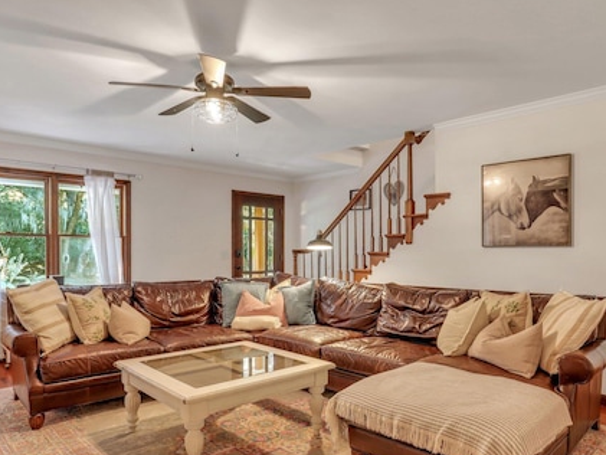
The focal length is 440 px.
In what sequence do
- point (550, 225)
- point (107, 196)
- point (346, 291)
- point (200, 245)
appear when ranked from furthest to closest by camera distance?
point (200, 245), point (107, 196), point (346, 291), point (550, 225)

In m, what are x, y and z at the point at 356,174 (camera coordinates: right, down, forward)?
(0.86, -0.82, 7.03)

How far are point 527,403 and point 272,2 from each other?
2.34m

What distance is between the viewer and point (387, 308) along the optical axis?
12.7 feet

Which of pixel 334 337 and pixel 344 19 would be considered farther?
pixel 334 337

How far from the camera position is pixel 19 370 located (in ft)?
10.8

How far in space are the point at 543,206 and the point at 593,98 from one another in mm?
922

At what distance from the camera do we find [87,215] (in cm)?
563

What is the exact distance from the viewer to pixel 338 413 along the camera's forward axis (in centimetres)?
231

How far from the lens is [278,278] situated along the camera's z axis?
16.5 feet

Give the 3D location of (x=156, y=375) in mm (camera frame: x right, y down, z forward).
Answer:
(-881, 896, 2688)

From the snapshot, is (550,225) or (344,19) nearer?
(344,19)

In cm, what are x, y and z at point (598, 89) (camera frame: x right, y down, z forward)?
(232, -108, 339)

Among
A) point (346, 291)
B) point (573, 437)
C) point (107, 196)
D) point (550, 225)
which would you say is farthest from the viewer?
point (107, 196)

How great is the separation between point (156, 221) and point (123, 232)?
468mm

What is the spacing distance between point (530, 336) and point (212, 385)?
1900mm

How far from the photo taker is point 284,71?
3.23 m

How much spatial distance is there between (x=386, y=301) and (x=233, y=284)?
5.32 feet

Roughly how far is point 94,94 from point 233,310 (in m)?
2.26

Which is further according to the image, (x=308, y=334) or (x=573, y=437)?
(x=308, y=334)

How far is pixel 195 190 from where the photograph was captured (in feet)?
21.9

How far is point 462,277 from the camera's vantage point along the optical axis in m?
4.24

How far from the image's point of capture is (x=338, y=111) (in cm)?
417
